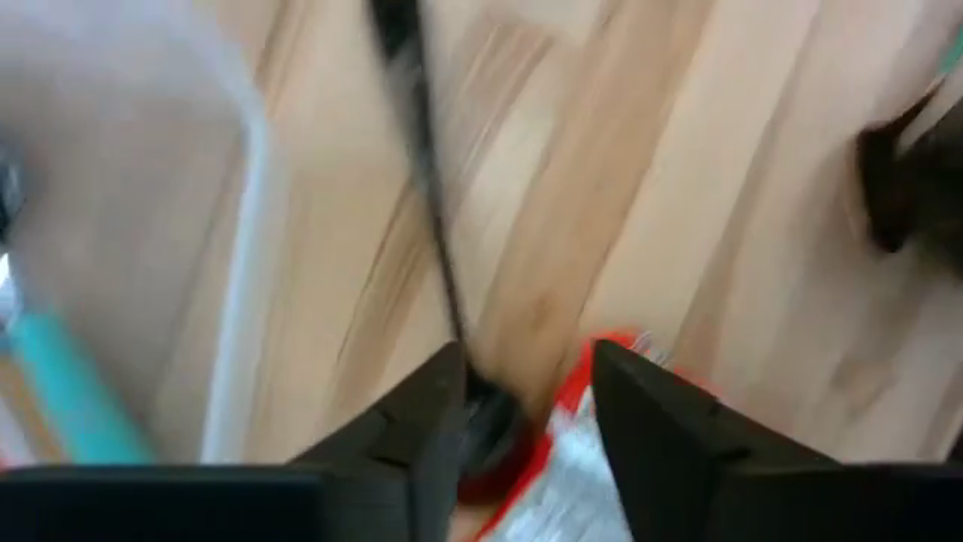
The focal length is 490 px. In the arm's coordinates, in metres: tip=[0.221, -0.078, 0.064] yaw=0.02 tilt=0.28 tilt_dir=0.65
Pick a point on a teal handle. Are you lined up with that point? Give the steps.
Teal handle: at (95, 429)
Spot straight below the gripper: (466, 288)
Gap right in the picture ~ -0.129 m
Gap up in the picture ~ -0.042 m
Picture right, in the arm's axes = (cos(yaw), sin(yaw)) = (cos(0.02), sin(0.02)) = (1.000, 0.020)
Picture up, in the arm's axes = (-sin(yaw), cos(yaw)) = (-0.020, 1.000)
Move = gap right * picture right + gap up * picture up = -0.129 * (1.000, 0.020) + (-0.042) * (-0.020, 1.000) = (-0.128, -0.045) m
New position = tip + move = (0.221, -0.078) + (-0.128, -0.045) = (0.093, -0.123) m
Length of the move = sqrt((-0.128)**2 + (-0.045)**2) = 0.136 m
Lined up (within 0.02 m)? 0.136 >= 0.02, so no
